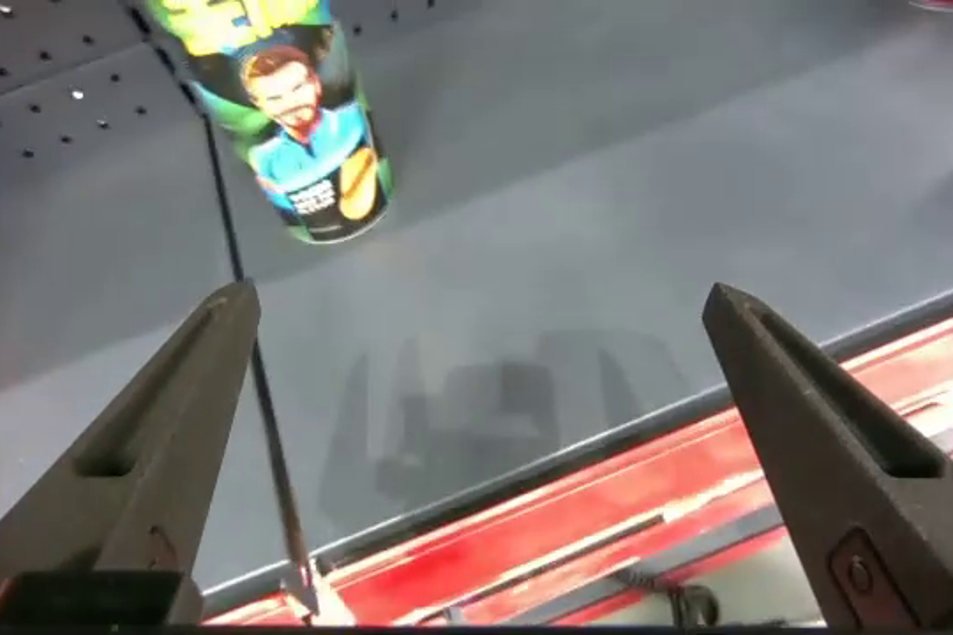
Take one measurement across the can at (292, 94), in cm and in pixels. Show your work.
Physical size: about 5.5 cm
Edges: (230, 130), (350, 63)
Size in pixels = sqrt((350 - 230)^2 + (130 - 63)^2) = 137 px
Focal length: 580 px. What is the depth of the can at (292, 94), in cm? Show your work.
Depth = focal length * physical size / size in pixels = 580 * 5.5 / 137 = 23.3 cm
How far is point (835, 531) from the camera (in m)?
0.084
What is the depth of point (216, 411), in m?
0.099
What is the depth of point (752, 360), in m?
0.106
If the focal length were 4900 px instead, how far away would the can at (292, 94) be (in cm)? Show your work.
Depth = focal length * physical size / size in pixels = 4900 * 5.5 / 137 = 196.7 cm
